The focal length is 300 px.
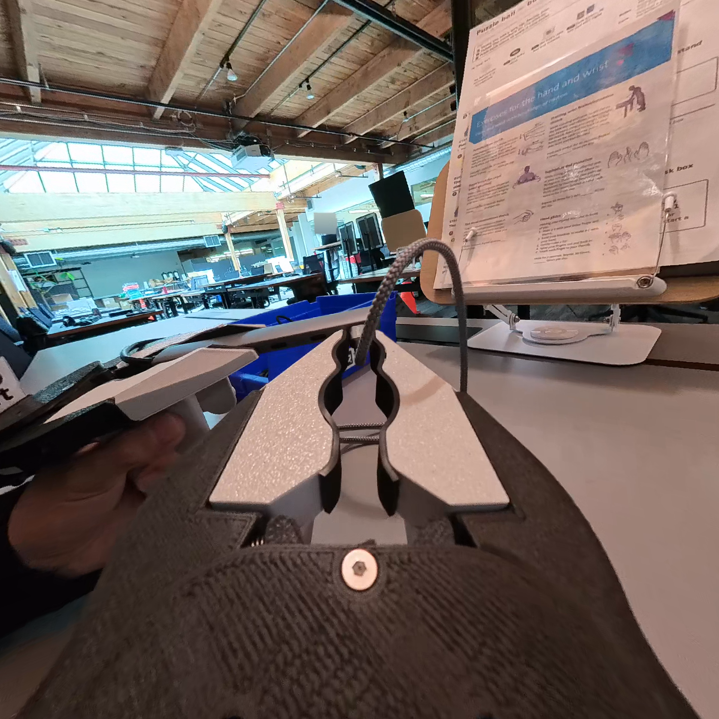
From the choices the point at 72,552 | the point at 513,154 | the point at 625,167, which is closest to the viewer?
the point at 72,552

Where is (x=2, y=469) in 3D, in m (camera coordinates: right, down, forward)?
(-0.167, 0.051, 0.141)

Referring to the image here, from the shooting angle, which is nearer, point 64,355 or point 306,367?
point 306,367

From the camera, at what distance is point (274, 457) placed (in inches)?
2.87

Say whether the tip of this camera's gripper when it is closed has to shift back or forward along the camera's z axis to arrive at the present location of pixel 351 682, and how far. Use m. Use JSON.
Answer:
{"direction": "back", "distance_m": 0.114}

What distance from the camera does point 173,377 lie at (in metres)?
0.14

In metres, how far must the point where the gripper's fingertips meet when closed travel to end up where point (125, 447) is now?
0.14

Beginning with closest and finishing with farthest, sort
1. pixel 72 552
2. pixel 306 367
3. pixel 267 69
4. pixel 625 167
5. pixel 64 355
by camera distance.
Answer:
pixel 306 367, pixel 72 552, pixel 625 167, pixel 64 355, pixel 267 69

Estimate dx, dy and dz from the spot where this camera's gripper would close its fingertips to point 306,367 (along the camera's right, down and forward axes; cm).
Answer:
(-1.8, 1.7, -4.8)

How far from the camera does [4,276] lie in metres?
4.71

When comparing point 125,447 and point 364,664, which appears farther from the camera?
point 125,447

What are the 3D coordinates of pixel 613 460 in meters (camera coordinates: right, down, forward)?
(0.190, 0.076, 0.226)

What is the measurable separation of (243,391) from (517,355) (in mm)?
390

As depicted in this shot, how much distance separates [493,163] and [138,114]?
19.807ft

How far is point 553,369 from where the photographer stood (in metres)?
0.38

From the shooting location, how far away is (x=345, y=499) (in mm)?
236

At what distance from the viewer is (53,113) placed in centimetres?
362.1

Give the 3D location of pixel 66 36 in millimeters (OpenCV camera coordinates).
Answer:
(-2962, -3257, 3045)

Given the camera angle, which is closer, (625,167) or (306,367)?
(306,367)

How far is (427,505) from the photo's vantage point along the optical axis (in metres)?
0.07

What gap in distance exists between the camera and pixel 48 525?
0.16 m

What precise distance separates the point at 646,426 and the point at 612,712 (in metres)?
0.30

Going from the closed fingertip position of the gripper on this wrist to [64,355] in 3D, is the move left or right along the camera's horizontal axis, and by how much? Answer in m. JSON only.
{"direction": "left", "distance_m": 1.019}

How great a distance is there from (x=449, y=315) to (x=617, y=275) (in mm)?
3277

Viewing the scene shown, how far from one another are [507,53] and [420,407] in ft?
2.01

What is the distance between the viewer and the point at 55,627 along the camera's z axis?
0.18 m

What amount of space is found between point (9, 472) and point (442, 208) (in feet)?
1.73
